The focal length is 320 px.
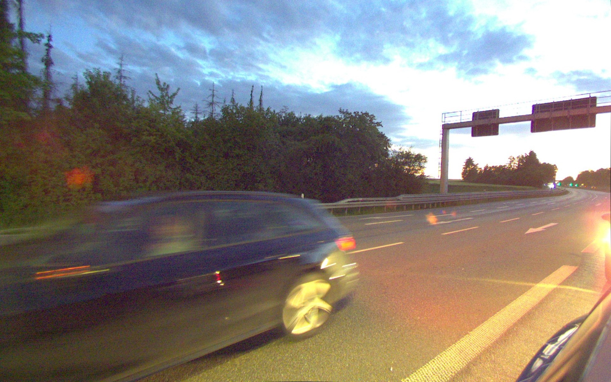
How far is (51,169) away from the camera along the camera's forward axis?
14.3 m

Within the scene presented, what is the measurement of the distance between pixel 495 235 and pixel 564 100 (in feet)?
70.6

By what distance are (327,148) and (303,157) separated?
253 cm

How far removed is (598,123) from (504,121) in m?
5.95

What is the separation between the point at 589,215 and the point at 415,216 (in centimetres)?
903

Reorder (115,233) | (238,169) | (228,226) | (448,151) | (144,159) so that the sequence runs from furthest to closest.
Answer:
(448,151), (238,169), (144,159), (228,226), (115,233)

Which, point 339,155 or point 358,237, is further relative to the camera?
point 339,155

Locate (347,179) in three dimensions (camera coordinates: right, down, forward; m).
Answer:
(3.68, -0.60, 24.92)

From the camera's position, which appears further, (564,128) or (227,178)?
(564,128)

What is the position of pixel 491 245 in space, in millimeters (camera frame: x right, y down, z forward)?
(4941, 1462, 8228)

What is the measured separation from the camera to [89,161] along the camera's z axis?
15838 millimetres

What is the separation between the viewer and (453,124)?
30.1 metres

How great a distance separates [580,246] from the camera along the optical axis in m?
8.01

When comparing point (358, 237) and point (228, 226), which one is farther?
point (358, 237)

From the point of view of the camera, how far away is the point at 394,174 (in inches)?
1147

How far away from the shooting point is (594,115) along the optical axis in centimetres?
2355

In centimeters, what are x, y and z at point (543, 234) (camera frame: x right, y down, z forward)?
(775, 146, 1011)

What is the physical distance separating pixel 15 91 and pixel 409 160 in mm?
28653

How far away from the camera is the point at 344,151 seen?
24738 mm

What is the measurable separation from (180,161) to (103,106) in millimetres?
6347

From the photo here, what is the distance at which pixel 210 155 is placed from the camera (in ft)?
61.6

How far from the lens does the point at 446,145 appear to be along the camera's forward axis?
30642 millimetres

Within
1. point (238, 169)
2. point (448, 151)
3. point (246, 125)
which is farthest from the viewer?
point (448, 151)
